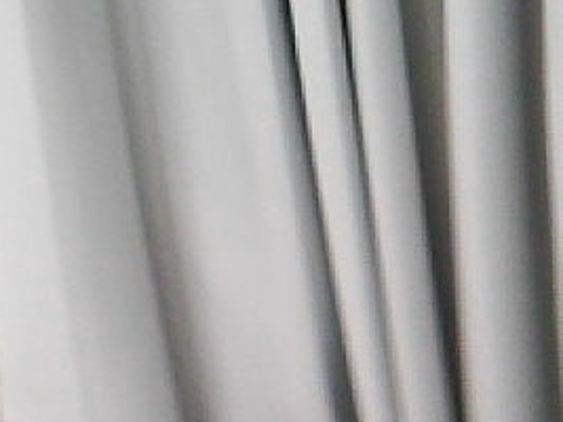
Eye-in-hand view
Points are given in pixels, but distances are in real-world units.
direct distance the spot at (216, 330)–the spot at (467, 304) = 0.164 m.
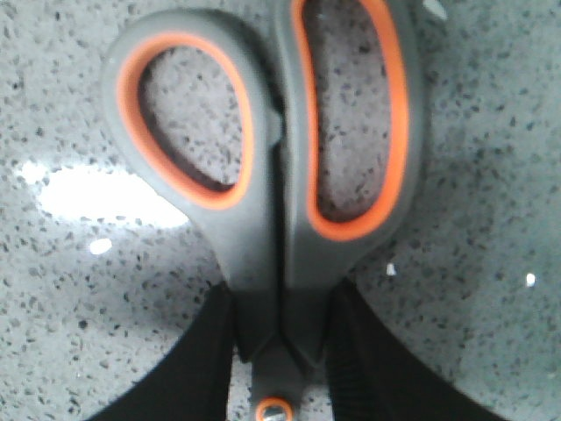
direct distance the spot at (124, 18)–the spot at (264, 158) = 0.050 m.
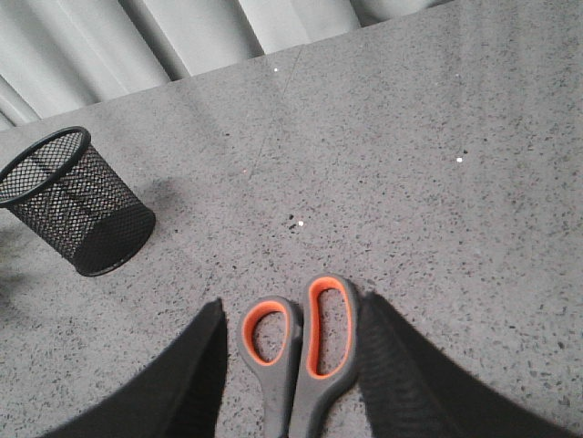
direct distance the spot at (147, 166)–the spot at (203, 191) = 0.116 m.
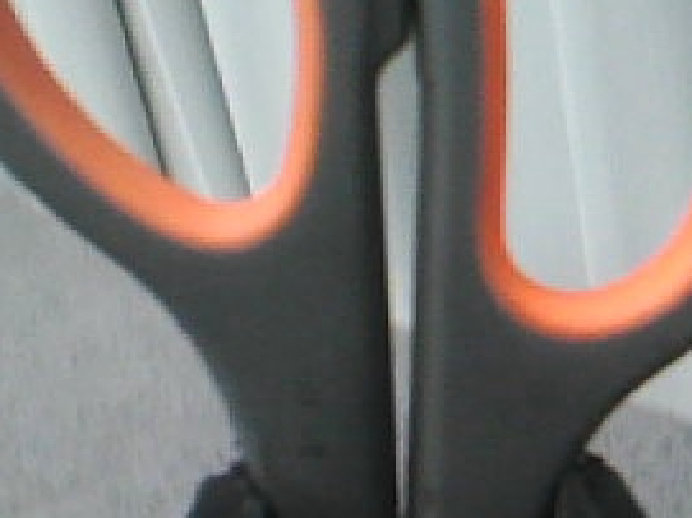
direct distance the spot at (453, 463)–the spot at (606, 506) = 0.013 m.
